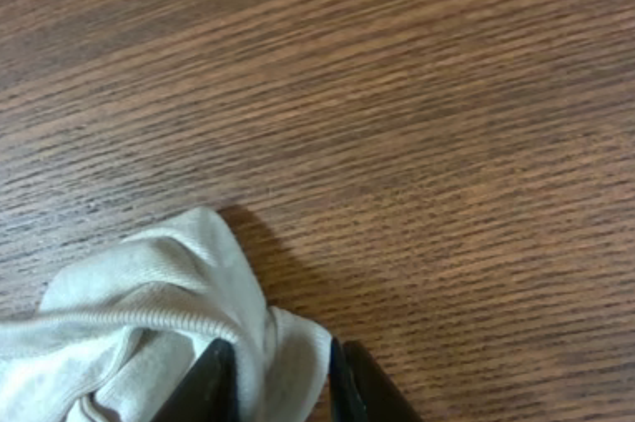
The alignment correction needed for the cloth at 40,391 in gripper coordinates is 2.3 inches left and 1.0 inches down.
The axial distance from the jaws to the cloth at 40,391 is 0.7 inches.
